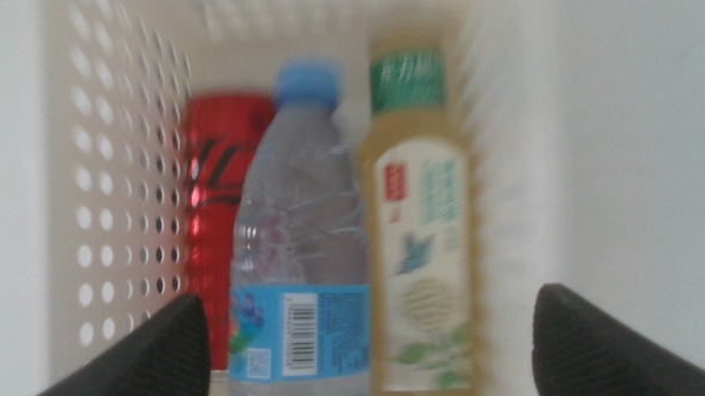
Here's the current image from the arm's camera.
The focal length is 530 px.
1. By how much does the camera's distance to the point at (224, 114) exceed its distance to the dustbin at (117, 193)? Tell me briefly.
By about 3.9 cm.
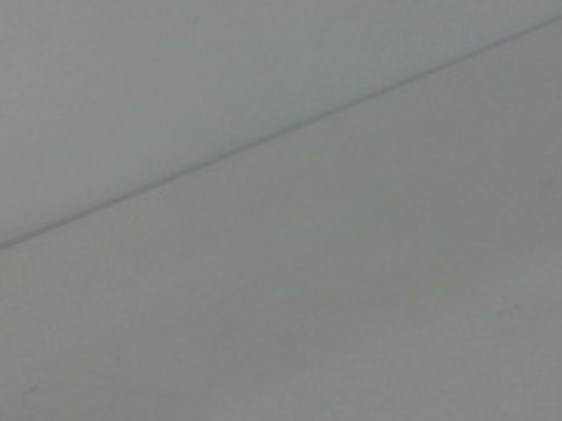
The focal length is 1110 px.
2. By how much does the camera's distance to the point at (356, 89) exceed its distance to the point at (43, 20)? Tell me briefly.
By about 14.1 cm.
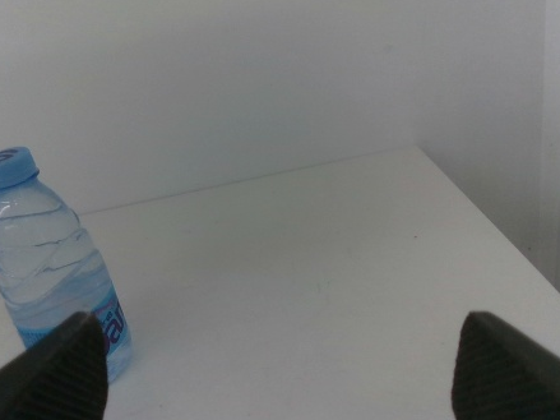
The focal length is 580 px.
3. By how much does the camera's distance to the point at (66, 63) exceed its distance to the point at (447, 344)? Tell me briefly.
By about 19.8 cm.
